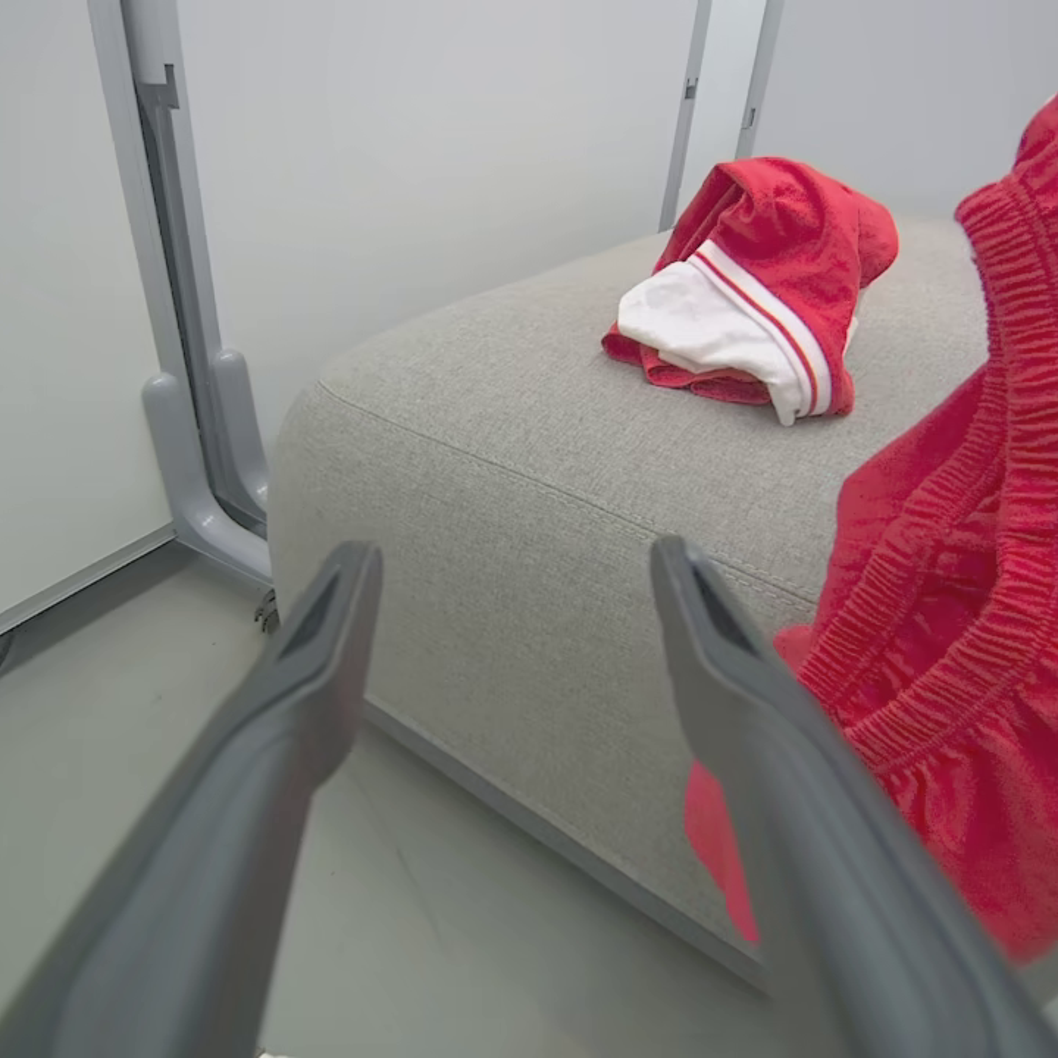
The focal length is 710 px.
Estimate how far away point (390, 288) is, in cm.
91.0
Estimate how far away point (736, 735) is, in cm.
7.3
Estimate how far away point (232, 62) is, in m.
0.633
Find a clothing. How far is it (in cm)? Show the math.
Pixel: (736, 325)
Opposite edges: (719, 399), (793, 162)
Span in the image = √((793 - 719)² + (399 - 162)²) = 248 px
Real span ≈ 14.4 cm
Distance = focal length × real span / span in the image = 710 × 14.4 / 248 = 41.2 cm
